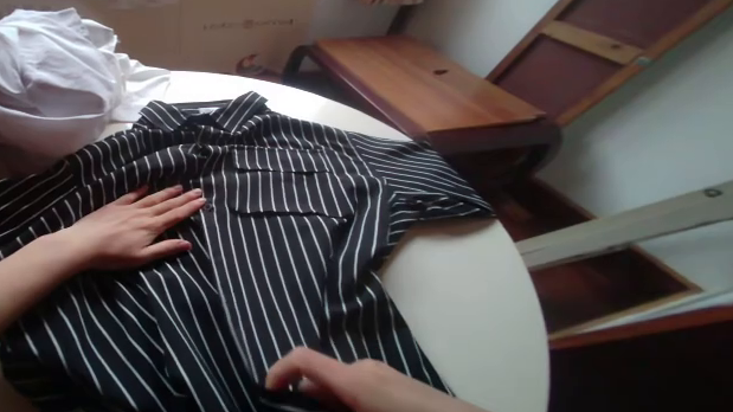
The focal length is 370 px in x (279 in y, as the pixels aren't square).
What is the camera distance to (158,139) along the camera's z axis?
426mm

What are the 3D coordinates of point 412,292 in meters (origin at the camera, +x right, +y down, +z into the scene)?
(0.034, 0.102, 0.410)

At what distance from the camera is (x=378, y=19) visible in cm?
167.2

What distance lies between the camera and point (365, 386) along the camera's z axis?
24.7 cm

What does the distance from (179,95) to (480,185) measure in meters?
1.244

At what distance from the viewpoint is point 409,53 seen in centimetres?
142.3

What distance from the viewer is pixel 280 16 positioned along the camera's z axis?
1.379 m

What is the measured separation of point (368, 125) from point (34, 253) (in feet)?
1.653

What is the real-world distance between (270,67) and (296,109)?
1.189 metres

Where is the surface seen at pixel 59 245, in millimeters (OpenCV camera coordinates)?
(-249, 54, 261)

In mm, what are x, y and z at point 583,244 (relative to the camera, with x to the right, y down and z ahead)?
(468, 104, 1229)

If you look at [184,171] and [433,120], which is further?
[433,120]

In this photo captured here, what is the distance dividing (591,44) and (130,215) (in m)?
1.370

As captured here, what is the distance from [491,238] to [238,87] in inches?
17.94

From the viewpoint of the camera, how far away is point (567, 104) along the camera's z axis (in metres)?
1.330

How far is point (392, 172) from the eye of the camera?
1.769 feet

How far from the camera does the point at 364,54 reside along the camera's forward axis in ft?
4.408

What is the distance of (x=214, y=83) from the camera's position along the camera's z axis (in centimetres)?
58.8

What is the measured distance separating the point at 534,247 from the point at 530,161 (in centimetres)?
44.2
